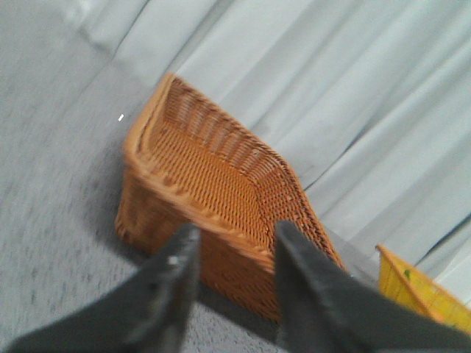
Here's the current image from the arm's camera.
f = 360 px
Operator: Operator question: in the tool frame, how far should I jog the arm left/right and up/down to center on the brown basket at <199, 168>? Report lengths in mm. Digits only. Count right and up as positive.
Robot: -42, -99
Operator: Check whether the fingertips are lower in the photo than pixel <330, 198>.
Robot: yes
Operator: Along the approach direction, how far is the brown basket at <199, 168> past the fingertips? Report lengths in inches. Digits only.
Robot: 13
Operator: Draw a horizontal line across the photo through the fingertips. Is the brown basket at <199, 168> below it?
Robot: no
